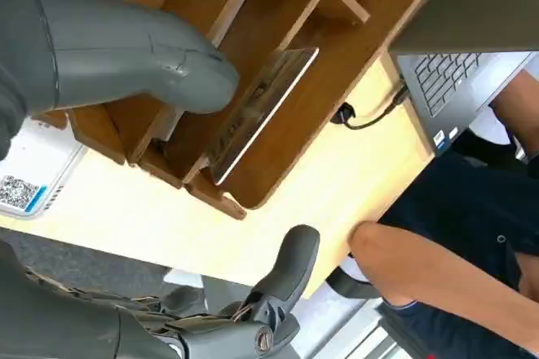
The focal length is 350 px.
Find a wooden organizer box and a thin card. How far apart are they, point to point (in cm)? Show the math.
Wooden organizer box: at (295, 115), depth ≈ 16.2 cm
Thin card: at (259, 110), depth ≈ 12.7 cm
Offset across the image ≈ 2.0 cm
Depth offset = 16.2 - 12.7 = 3.5 cm
Distance = √(offset across the image² + depth offset²) = √(2.0² + 3.5²) = 4.0 cm
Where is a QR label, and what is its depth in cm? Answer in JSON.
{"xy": [15, 192], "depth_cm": 21.4}
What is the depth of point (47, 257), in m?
1.18
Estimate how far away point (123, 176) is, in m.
0.27
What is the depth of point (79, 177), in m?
0.25
